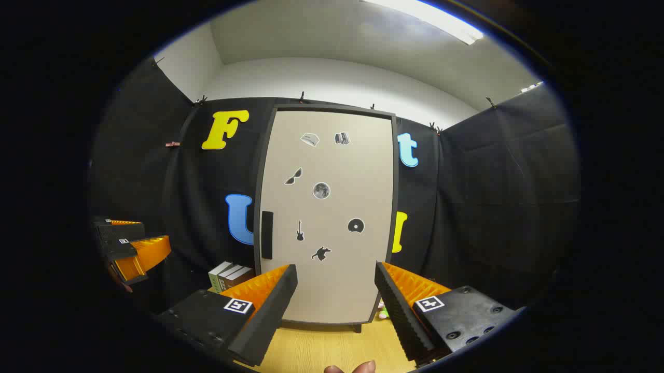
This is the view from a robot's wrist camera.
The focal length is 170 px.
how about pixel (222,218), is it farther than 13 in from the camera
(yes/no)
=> yes
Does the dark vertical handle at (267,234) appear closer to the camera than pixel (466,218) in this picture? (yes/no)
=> yes
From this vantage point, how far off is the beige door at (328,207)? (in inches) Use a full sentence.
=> In this image, the depth of the beige door at (328,207) is roughly 16.4 in.
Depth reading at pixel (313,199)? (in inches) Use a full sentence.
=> Along the camera's viewing axis, pixel (313,199) is 16.4 in out.
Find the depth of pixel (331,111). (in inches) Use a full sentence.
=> The distance from the camera to pixel (331,111) is 17.8 in.
